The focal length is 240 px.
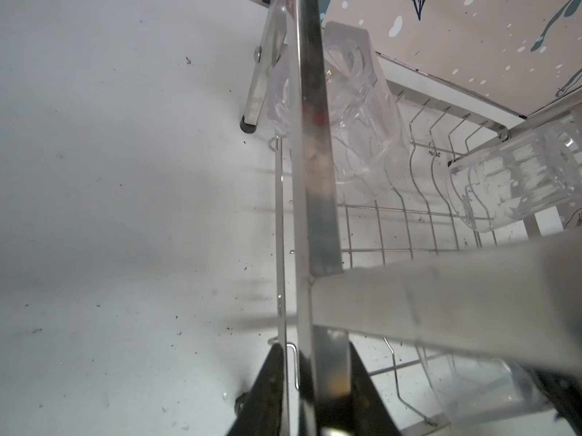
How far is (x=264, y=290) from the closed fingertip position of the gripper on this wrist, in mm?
125

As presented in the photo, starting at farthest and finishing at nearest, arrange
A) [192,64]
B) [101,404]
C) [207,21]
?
[207,21]
[192,64]
[101,404]

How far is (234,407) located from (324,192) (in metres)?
0.182

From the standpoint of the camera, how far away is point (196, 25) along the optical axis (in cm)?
26.1

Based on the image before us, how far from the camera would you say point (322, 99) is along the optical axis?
0.092 metres

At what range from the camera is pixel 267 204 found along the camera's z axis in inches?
9.34

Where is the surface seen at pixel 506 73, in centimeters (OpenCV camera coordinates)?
(41.9, -26.3, 43.7)

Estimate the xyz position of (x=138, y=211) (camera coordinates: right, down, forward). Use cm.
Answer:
(-11.7, -0.5, 19.9)

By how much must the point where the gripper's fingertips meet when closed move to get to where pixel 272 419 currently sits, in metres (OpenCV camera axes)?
(-0.012, 0.001, -0.028)

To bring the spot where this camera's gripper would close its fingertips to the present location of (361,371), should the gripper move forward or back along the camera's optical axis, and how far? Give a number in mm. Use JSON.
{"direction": "back", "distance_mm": 19}

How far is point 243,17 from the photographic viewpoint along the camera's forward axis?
0.288m

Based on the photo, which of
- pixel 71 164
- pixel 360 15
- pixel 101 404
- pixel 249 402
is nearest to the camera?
pixel 249 402

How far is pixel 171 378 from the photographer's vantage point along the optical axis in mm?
180

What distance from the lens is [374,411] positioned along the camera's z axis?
2.46 inches

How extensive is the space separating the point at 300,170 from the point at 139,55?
0.784 feet

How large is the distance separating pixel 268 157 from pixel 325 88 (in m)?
0.161

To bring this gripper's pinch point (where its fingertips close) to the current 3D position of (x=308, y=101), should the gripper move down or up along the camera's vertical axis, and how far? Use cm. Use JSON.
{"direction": "up", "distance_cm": 8.9}

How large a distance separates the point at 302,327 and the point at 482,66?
0.580 m

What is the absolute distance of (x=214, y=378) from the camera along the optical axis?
0.616 feet

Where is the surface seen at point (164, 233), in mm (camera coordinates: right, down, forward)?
(-98, 11, 201)

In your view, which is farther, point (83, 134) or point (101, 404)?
point (83, 134)

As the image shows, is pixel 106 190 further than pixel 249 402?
Yes

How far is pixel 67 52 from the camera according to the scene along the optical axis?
8.32 inches

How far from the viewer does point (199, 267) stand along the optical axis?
20.3 cm

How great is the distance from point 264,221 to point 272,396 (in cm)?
16.8

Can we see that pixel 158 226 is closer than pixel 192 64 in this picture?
Yes
